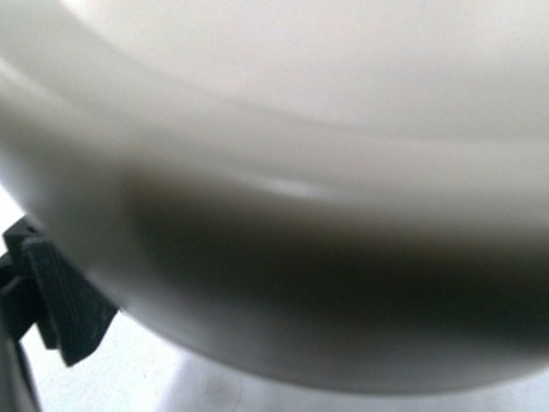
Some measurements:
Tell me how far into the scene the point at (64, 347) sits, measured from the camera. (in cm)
approx. 7.9 cm

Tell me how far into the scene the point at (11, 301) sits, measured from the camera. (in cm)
approx. 7.3 cm

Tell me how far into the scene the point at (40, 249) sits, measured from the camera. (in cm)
approx. 7.4 cm

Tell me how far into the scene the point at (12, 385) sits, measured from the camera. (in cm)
approx. 5.3 cm

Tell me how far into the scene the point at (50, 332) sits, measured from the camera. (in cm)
approx. 7.9 cm

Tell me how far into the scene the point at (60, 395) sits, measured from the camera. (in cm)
approx. 13.0 cm

